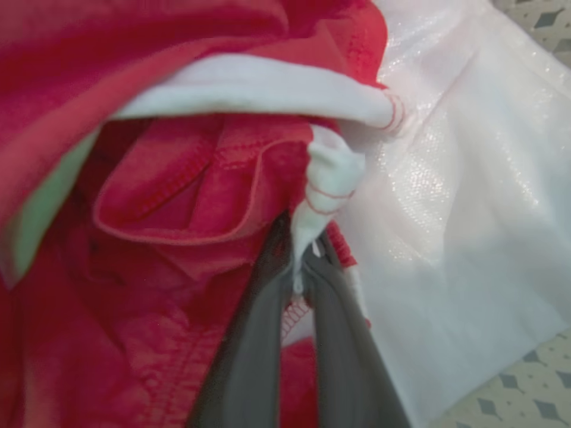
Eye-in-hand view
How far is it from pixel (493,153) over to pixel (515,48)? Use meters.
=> 0.042 meters
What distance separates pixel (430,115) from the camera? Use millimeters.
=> 112 millimeters
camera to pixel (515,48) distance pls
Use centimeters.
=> 10.3 centimeters
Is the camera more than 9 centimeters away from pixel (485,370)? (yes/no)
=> yes
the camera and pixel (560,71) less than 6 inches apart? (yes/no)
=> yes
